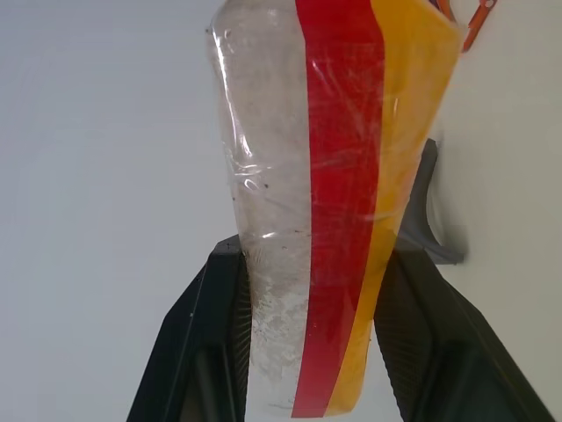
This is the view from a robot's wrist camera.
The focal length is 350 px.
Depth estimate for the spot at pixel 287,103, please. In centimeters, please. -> Close to 6 centimetres.
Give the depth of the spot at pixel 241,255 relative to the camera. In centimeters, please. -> The depth is 8 centimetres.
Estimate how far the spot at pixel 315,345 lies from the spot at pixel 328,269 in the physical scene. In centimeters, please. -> 3 centimetres or so.
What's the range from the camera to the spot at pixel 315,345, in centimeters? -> Roughly 9 centimetres from the viewpoint.
